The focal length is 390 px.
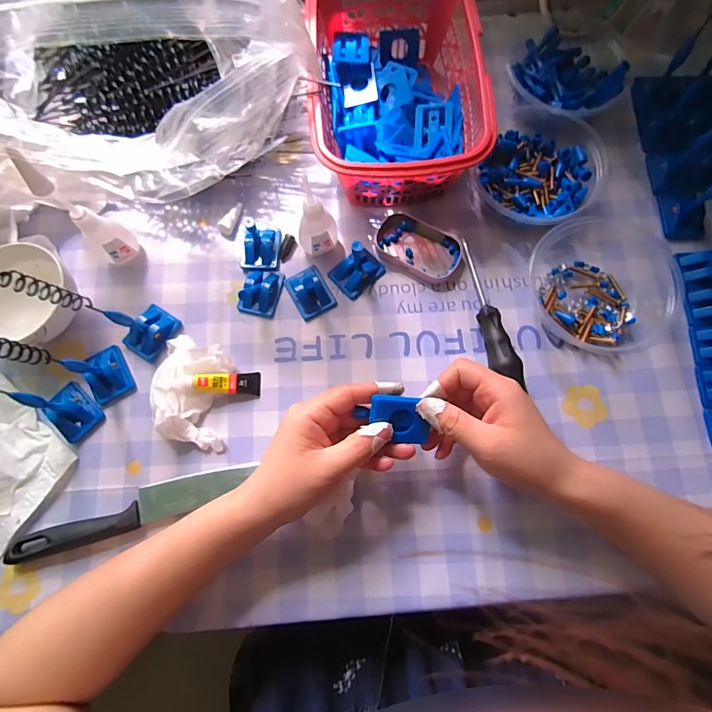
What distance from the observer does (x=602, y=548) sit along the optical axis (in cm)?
29.5

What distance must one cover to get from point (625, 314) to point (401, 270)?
0.196 metres

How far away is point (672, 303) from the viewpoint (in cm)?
34.9

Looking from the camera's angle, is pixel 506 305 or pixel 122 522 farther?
pixel 506 305

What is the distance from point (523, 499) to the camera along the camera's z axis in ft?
1.030

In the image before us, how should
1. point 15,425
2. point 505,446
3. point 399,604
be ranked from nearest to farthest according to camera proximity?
point 505,446 → point 399,604 → point 15,425

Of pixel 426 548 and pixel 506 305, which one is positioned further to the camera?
pixel 506 305

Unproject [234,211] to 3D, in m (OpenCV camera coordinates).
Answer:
(-0.117, -0.139, 0.379)

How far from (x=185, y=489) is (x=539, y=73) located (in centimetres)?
49.9

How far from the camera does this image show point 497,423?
26.2 cm

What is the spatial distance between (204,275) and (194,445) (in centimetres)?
15.6

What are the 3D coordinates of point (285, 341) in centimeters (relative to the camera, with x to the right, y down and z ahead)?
(-6.4, -1.3, 35.5)

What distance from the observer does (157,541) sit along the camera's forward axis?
263mm

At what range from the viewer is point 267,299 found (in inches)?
13.92

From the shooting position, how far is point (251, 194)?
15.42 inches

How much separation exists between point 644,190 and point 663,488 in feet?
0.899

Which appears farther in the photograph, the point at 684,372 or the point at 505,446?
the point at 684,372

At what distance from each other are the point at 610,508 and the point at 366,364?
201 mm

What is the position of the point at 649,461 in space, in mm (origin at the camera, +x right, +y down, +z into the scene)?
(237, 85, 318)

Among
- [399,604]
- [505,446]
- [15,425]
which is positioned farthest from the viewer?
[15,425]

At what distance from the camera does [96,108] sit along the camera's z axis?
35.9cm

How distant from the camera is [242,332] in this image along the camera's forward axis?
357 mm

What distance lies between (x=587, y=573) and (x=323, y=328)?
0.284 metres
